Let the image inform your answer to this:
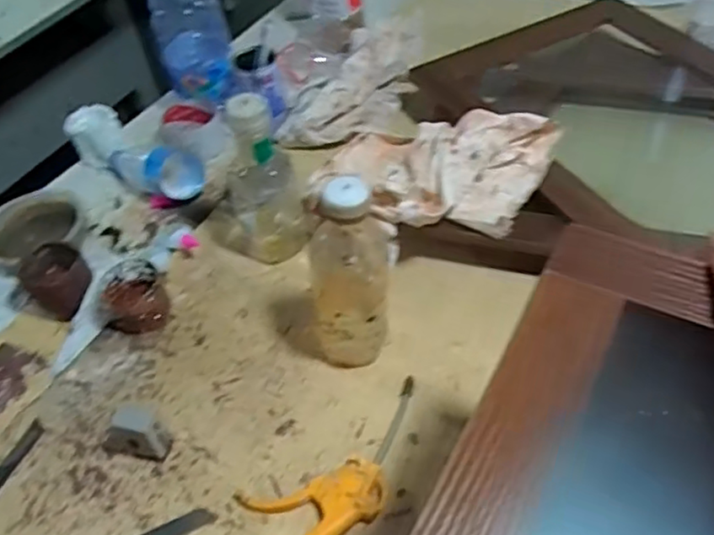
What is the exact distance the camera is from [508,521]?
28.1 centimetres

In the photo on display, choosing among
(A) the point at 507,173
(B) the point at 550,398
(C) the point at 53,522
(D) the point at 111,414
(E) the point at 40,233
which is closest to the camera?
(B) the point at 550,398

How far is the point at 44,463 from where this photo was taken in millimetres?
601

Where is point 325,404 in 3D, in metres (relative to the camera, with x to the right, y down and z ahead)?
(-0.030, 0.133, 0.622)

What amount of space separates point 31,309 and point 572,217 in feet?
1.989

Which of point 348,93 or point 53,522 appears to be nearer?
point 53,522

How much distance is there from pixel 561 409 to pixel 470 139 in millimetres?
413

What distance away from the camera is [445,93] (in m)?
0.852

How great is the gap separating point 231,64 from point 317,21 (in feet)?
0.724

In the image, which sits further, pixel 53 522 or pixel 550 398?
pixel 53 522

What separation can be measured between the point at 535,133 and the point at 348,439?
39.1 centimetres

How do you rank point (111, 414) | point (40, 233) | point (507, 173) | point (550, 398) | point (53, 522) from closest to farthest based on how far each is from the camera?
point (550, 398) → point (53, 522) → point (111, 414) → point (507, 173) → point (40, 233)

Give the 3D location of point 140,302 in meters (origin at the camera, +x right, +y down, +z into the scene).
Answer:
(-0.237, 0.038, 0.700)

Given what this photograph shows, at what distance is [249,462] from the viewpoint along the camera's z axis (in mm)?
588

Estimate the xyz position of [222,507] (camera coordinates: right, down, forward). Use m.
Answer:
(-0.117, 0.210, 0.560)

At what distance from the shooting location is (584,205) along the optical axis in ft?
2.197

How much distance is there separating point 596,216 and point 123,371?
0.514m

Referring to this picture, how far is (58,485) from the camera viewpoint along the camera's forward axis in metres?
0.586

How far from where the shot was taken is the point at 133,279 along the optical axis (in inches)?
27.66

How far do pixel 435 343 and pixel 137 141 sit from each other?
54.1cm

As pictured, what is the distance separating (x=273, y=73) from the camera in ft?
2.865

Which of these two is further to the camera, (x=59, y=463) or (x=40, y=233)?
(x=40, y=233)

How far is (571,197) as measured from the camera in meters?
0.675
